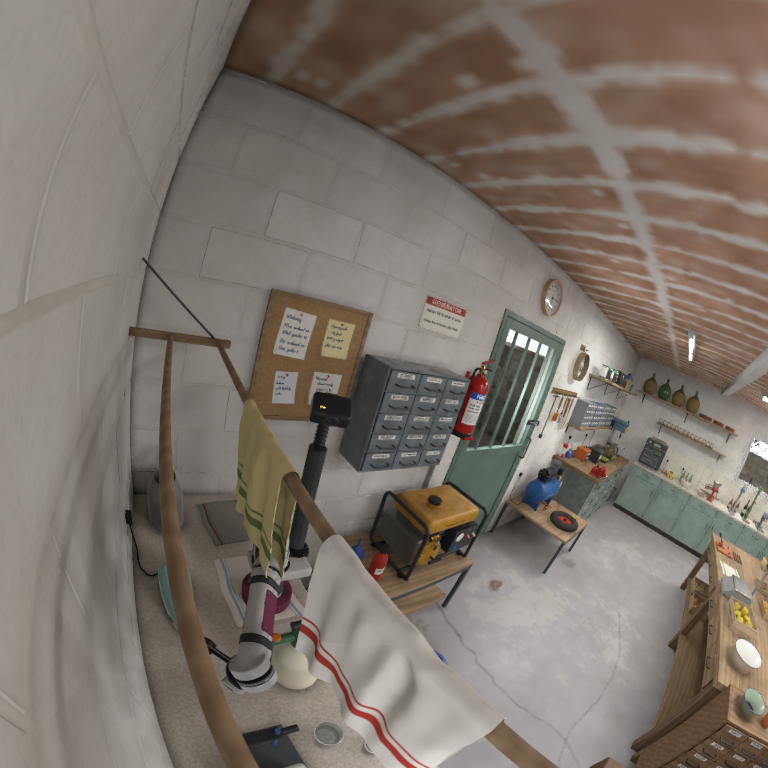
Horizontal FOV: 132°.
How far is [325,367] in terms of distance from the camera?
4.702 ft

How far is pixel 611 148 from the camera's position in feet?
2.29

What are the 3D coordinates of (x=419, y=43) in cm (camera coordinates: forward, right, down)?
(55.2, 9.6, -91.6)

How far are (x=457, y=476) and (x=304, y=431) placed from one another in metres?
1.38

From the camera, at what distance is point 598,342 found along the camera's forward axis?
326.0cm

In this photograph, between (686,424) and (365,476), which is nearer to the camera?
(365,476)

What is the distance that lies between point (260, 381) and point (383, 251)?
773 millimetres

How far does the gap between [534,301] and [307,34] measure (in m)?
2.14

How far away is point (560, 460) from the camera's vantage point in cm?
341.5

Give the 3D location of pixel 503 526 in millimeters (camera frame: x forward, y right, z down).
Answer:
(3359, 1353, 1613)

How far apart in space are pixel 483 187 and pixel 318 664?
1849 mm

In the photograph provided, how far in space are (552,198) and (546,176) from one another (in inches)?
8.03

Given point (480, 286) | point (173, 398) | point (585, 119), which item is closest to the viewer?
point (585, 119)

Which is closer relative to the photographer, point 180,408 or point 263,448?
point 263,448

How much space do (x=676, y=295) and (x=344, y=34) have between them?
2315 millimetres

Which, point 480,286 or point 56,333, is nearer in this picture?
point 56,333

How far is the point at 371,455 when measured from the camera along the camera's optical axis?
1.50m

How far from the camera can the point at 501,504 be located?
311.9 centimetres

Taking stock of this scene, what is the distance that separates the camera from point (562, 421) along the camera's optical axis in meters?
3.31

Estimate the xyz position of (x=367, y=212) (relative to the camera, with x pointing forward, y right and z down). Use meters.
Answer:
(1.286, -0.070, -0.731)

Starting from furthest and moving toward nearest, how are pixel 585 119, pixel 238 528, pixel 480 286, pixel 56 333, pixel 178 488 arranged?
1. pixel 480 286
2. pixel 238 528
3. pixel 178 488
4. pixel 585 119
5. pixel 56 333

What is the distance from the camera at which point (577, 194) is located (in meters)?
1.10

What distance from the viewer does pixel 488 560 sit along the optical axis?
2.71 meters
